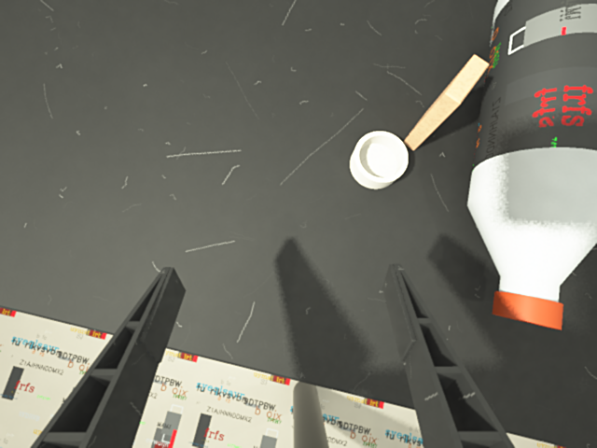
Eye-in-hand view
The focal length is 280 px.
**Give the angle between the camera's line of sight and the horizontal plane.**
~80 degrees

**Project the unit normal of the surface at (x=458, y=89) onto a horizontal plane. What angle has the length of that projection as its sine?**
~0 degrees

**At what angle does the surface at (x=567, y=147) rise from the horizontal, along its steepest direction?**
~22 degrees

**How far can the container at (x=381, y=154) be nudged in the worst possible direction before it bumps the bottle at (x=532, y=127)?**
~4.1 centimetres

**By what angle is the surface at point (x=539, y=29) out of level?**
~48 degrees

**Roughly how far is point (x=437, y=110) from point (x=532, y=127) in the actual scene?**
~4.8 centimetres

